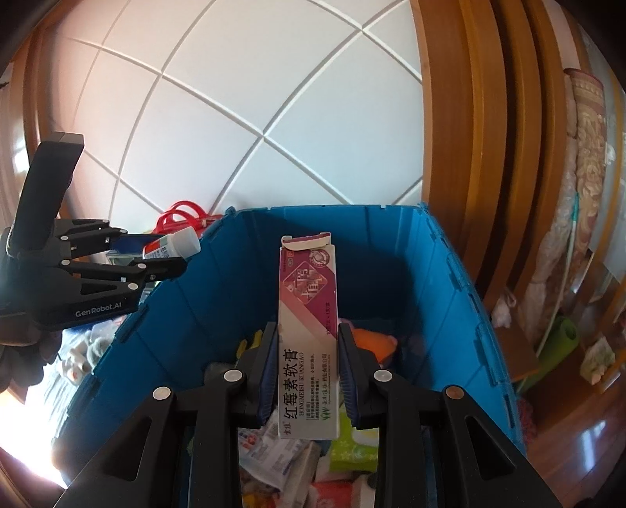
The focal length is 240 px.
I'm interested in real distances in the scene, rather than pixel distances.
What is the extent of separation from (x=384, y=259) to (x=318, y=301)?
1.289 feet

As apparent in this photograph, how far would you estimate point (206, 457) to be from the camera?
0.135 ft

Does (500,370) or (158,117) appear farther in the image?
(158,117)

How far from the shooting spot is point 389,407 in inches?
2.40

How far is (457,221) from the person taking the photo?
545 millimetres

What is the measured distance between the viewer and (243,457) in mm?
229

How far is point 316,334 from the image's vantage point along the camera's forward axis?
110 mm

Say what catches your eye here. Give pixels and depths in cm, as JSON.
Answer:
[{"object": "crate", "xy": [442, 297], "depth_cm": 26.6}]

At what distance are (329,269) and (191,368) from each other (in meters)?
0.301

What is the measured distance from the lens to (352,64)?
0.434 meters

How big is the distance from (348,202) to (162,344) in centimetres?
57.6

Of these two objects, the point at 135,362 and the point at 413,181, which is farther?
the point at 413,181

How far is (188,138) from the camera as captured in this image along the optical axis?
57.0cm

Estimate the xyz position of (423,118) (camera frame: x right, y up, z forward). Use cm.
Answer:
(29.7, 38.8, 49.5)

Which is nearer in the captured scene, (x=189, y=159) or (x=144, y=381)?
(x=144, y=381)

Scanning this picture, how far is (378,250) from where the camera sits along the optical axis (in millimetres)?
472

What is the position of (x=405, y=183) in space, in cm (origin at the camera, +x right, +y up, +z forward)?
(27.0, 23.4, 61.2)

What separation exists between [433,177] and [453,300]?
0.379 m
